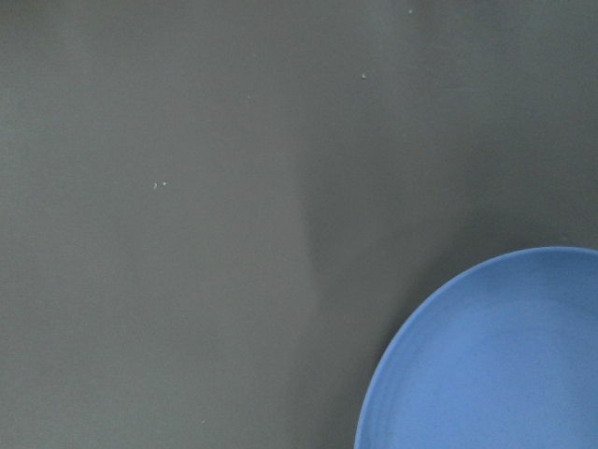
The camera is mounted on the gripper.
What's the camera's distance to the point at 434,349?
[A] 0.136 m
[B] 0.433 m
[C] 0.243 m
C
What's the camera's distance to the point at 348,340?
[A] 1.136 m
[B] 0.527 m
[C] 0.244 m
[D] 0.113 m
C
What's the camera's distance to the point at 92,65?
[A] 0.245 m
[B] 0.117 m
A
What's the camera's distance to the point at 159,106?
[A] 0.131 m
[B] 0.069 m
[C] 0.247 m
C
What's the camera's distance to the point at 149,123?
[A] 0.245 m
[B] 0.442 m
A
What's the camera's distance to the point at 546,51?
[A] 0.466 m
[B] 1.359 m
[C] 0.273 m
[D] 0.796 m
C
